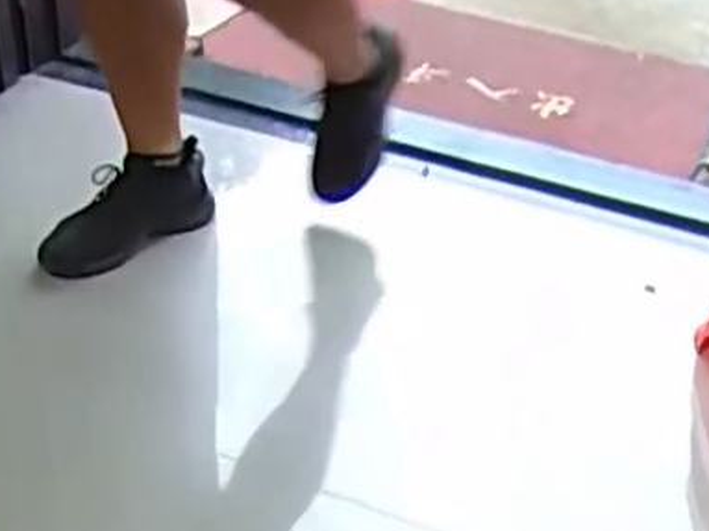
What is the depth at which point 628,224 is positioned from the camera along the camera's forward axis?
1.907 metres

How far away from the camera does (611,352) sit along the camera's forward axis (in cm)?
206.3

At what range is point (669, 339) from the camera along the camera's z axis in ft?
6.568

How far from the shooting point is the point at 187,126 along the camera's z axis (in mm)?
2474

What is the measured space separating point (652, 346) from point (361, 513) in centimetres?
61.1

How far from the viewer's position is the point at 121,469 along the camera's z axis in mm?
1949

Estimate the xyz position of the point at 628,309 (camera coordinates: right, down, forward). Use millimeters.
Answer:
(494, 80, 1990)

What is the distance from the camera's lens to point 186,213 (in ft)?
5.786

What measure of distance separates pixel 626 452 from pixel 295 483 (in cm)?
66.9

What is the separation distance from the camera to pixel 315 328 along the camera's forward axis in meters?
1.824

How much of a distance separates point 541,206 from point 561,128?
1.657ft

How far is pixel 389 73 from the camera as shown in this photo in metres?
1.689

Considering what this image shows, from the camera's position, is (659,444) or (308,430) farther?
(659,444)

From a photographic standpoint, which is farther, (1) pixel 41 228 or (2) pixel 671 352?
(2) pixel 671 352

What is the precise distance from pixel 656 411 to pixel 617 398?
7.7 centimetres

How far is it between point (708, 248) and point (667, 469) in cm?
48.9

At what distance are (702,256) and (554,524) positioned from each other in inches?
26.45

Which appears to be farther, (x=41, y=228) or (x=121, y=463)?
(x=121, y=463)

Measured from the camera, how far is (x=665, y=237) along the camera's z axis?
190.3 centimetres

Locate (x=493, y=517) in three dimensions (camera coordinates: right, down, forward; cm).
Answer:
(28.2, 51.2, 226.0)

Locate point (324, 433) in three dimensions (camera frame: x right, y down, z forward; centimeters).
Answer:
(-5.0, 28.9, 192.6)
